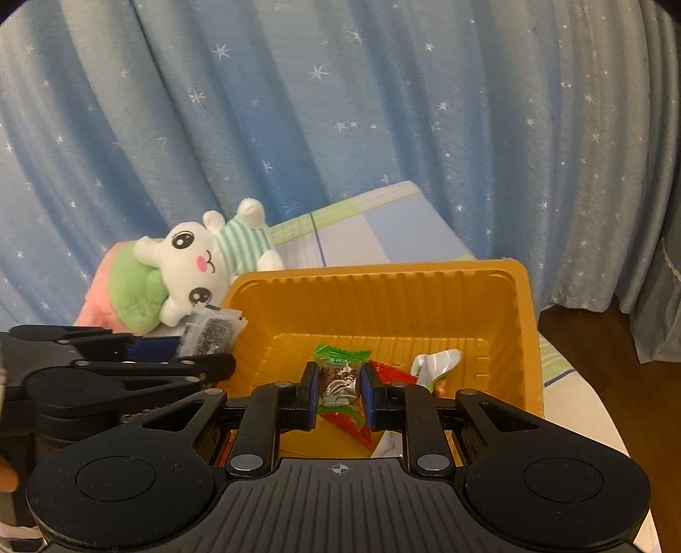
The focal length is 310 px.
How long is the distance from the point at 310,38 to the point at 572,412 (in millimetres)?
570

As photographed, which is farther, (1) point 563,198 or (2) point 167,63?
(1) point 563,198

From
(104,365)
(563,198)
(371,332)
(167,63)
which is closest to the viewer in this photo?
(104,365)

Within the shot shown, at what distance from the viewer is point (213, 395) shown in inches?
3.41

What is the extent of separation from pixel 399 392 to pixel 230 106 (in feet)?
1.832

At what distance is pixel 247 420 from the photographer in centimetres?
7.4

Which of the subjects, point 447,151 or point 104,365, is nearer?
point 104,365

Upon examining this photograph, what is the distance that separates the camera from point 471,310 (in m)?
0.244

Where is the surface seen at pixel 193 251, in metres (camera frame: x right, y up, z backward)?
(-0.179, 0.054, -0.360)

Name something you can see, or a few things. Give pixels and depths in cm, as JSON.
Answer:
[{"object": "small green-ended candy", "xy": [340, 374], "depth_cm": 13.5}, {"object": "tray", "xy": [383, 297], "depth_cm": 26.8}]

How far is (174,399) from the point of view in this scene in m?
0.129

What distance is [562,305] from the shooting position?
1.047m

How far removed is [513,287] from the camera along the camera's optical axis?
8.04 inches

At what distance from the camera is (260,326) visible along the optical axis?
324 mm

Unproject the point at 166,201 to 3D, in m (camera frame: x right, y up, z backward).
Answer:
(-0.297, 0.161, -0.474)

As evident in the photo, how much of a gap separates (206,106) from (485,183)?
23.72 inches

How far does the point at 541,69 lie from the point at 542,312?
93.4 cm

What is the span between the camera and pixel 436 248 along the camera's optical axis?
0.363 meters
